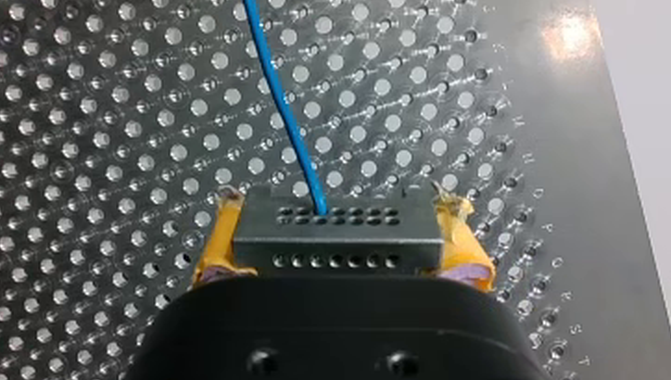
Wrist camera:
Looking at this photo, what's the depth of the surface at [603, 65]? A rough figure will do.
Somewhere near 12 inches.
Give me the direct distance from the surface at [603, 65] to the surface at [138, 260]. A rough figure will do.
It's about 11 inches.
camera to the surface at [568, 327] distance pls
A rough figure will do.
It's roughly 13 inches from the lens.
